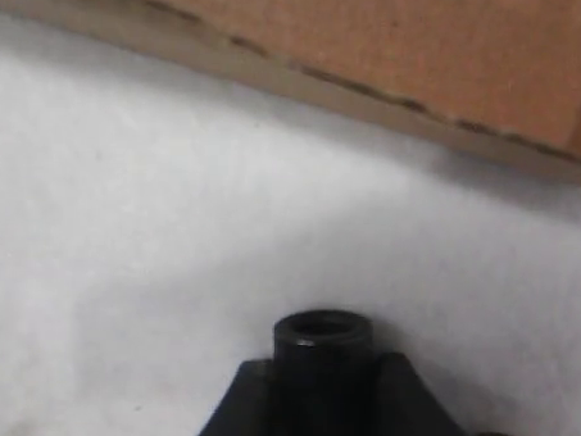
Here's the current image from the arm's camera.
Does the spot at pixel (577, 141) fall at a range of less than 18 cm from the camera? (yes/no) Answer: yes
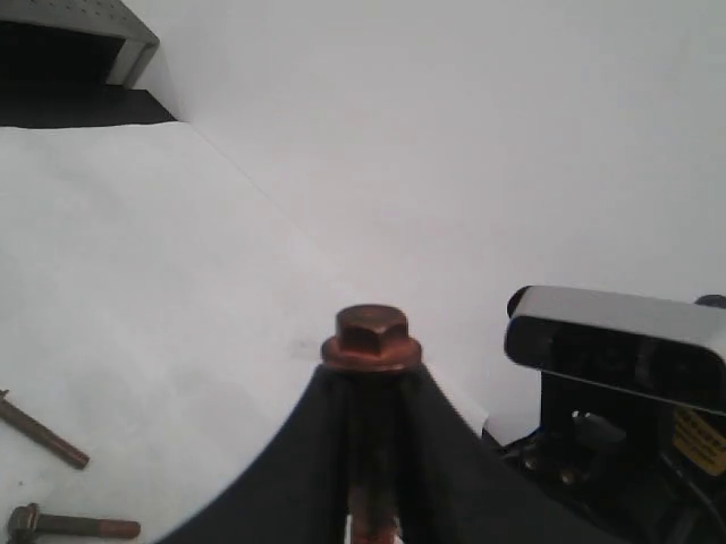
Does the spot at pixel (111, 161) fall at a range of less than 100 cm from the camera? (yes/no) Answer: yes
